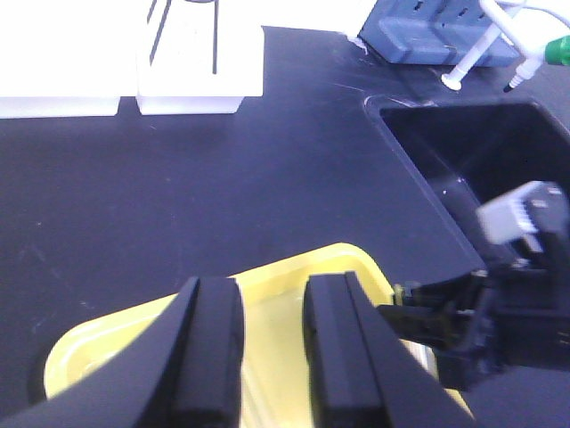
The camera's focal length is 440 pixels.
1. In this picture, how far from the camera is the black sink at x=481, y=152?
106.1cm.
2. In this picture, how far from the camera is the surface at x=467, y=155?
106.1cm.
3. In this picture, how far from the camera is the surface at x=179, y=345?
8.5cm.
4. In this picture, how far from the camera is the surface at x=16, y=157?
44.1cm.
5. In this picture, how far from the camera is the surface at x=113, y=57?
48.1cm.
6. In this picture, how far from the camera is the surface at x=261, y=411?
37.9cm.
